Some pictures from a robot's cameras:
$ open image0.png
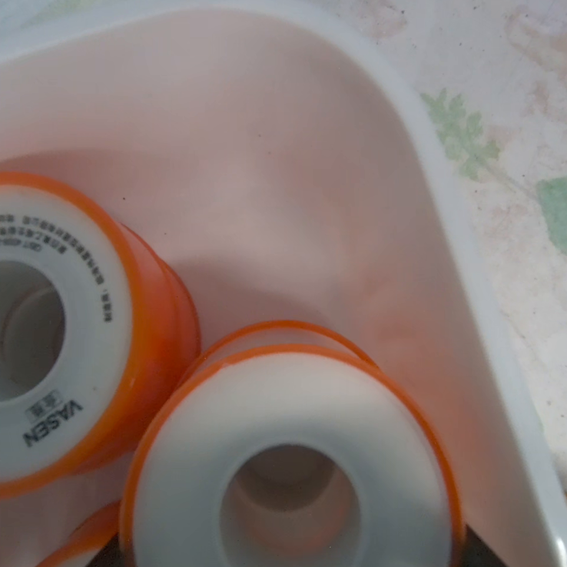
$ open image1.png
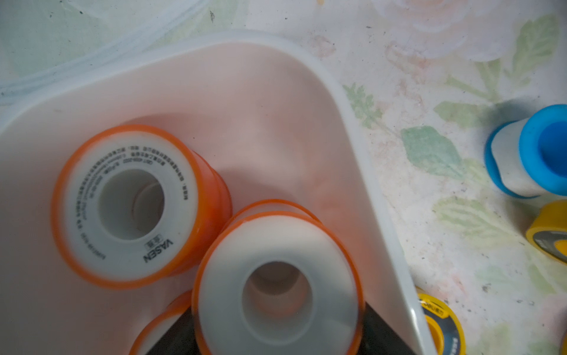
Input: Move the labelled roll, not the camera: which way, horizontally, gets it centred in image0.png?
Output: right
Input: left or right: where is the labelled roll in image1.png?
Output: left
